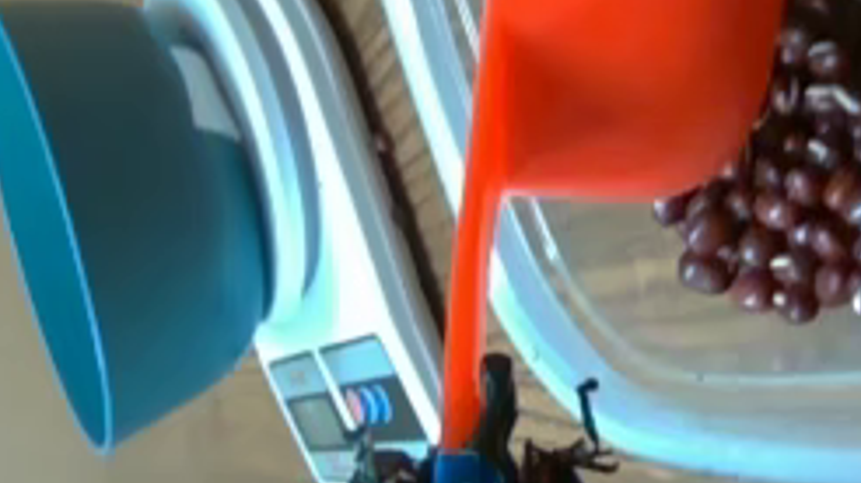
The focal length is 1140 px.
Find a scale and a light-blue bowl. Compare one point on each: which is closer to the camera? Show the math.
Scale: pixel (348, 344), depth: about 39.8 cm
Light-blue bowl: pixel (120, 176), depth: about 34.6 cm
Comparison: 34.6 < 39.8
Closer: light-blue bowl
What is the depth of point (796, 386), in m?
0.139
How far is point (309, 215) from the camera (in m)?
0.382
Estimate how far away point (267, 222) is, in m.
0.385
